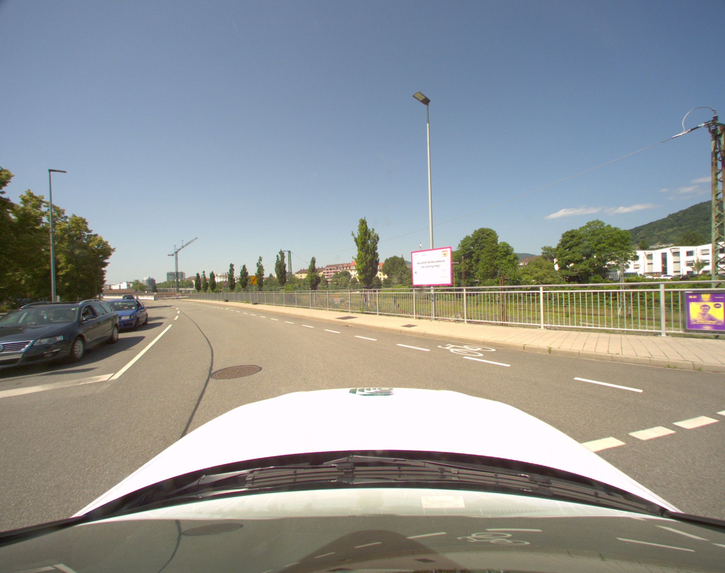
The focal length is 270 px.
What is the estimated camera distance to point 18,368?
604cm

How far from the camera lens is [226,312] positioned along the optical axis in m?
20.5

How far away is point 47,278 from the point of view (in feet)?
83.4

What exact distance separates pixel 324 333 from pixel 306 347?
2265 millimetres

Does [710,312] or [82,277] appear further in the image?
[82,277]

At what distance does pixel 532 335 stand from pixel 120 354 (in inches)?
432

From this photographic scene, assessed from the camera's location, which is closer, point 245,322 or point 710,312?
point 710,312

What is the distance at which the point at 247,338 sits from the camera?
871 cm

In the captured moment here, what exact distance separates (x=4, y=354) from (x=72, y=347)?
1008 millimetres

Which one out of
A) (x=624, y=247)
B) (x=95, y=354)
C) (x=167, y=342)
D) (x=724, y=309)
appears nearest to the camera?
(x=724, y=309)

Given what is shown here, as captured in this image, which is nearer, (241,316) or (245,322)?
(245,322)

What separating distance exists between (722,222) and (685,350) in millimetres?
12066

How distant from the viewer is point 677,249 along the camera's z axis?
79.2m

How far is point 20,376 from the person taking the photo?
218 inches

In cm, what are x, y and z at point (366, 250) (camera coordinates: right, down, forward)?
(-4, -201, 1626)

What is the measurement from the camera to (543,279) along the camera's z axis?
2900 inches

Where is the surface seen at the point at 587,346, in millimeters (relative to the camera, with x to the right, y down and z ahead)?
(4788, 1314, 5905)

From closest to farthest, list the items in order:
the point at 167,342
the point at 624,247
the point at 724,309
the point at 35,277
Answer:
the point at 724,309 < the point at 167,342 < the point at 35,277 < the point at 624,247

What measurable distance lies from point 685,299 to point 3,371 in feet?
50.4

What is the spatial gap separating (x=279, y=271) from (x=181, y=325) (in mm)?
14455

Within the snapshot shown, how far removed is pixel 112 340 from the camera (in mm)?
8890

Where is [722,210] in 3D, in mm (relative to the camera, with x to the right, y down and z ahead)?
(15329, -3163, 11707)

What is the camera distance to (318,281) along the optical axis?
71.8ft
